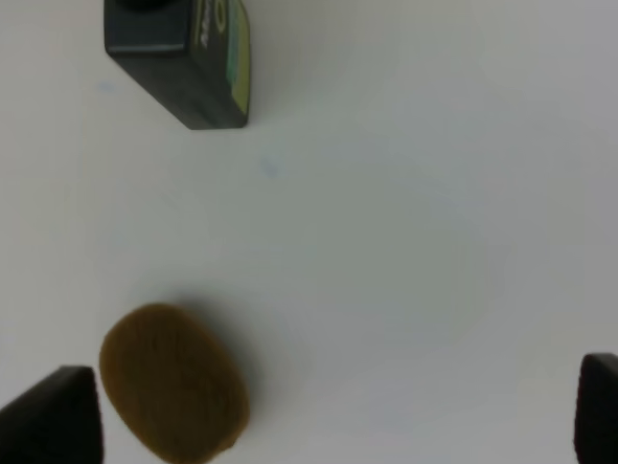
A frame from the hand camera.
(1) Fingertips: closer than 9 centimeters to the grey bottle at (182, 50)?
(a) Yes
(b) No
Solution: (b) No
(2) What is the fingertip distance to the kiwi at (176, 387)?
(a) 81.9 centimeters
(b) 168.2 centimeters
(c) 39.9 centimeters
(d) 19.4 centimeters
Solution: (d) 19.4 centimeters
